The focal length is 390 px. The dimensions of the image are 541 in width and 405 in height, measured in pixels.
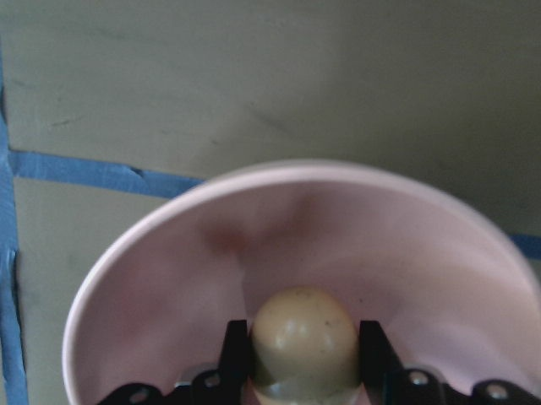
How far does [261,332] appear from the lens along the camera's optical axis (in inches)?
5.25

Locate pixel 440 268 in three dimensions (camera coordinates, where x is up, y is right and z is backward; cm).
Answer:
(-2.2, 5.4, -12.6)

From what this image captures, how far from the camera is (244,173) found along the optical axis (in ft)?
0.432

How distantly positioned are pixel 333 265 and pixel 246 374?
0.050 meters

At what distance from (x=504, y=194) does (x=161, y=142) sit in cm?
12.7

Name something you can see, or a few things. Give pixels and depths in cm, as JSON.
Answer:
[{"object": "brown egg", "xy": [303, 337], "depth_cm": 12.7}]

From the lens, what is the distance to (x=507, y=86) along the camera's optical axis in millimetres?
131

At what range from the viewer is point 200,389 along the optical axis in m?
0.108

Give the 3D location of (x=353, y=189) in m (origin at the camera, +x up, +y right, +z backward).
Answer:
(0.004, 0.024, -0.118)

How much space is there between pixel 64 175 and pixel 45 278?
0.048 m

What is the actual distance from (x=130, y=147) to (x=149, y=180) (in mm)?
14

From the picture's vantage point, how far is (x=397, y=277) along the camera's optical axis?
14.3 centimetres

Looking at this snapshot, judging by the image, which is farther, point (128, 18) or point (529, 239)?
point (529, 239)

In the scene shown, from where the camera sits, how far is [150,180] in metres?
0.143

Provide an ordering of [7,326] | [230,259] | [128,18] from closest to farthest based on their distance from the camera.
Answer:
[128,18], [230,259], [7,326]

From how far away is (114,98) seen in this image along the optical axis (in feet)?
0.433

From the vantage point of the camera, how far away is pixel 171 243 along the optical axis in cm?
12.3

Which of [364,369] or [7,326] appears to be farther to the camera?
[7,326]
